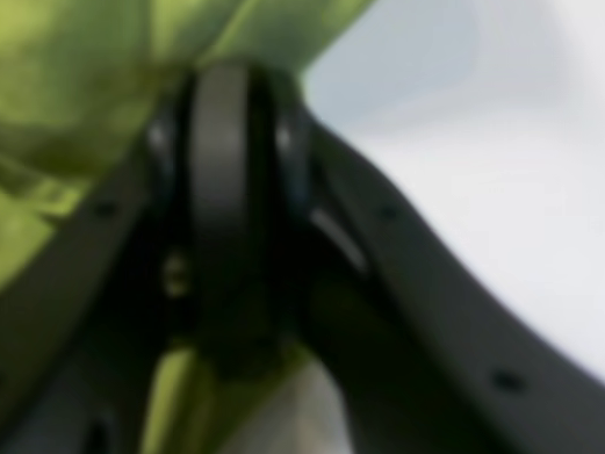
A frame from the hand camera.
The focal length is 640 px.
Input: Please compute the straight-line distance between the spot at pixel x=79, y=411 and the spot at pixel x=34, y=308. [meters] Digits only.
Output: 0.012
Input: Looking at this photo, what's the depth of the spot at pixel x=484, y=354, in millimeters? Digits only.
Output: 64
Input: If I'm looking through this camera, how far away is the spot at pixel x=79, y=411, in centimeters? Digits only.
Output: 6.7
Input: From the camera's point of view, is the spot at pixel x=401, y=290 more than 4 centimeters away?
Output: yes
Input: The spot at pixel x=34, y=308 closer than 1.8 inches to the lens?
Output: no
